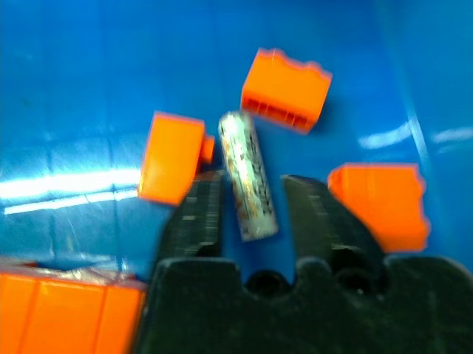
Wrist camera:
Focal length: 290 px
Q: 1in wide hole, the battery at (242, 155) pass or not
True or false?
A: True
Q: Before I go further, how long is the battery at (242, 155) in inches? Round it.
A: 2
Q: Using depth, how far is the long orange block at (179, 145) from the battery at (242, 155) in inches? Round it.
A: 1
